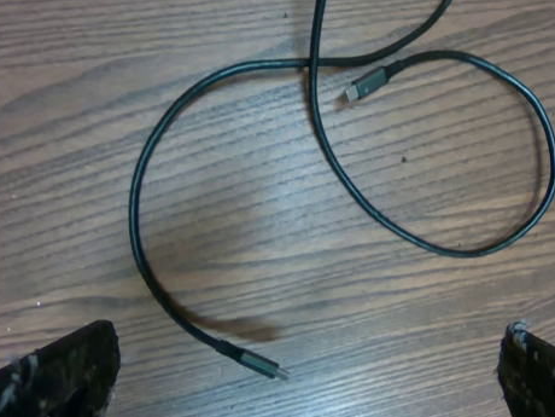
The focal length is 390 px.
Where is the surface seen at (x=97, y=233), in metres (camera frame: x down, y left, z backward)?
(0.014, 0.099, -0.226)

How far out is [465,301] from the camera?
0.809 ft

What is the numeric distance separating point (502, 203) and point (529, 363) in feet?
0.646

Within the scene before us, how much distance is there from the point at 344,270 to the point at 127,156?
141mm

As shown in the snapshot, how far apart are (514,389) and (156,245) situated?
190 mm

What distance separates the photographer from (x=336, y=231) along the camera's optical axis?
0.779ft

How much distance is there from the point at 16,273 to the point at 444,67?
0.907 feet

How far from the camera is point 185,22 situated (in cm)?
22.7

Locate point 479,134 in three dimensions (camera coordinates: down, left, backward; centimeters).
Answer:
(-4.8, -13.2, -24.4)

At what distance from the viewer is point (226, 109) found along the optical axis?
230mm

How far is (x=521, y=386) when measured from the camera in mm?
82

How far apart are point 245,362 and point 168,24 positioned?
198 mm

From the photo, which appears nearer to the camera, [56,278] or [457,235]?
[56,278]

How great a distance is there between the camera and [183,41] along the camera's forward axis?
22.7cm

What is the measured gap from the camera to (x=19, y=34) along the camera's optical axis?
0.220 m

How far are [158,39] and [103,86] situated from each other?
0.132 ft

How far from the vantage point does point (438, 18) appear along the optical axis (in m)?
0.239

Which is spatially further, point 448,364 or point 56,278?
point 448,364

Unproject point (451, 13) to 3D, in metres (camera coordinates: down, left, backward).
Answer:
(-0.125, -0.112, -0.240)

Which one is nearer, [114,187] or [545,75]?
[114,187]

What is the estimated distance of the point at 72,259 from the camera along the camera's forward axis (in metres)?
0.225
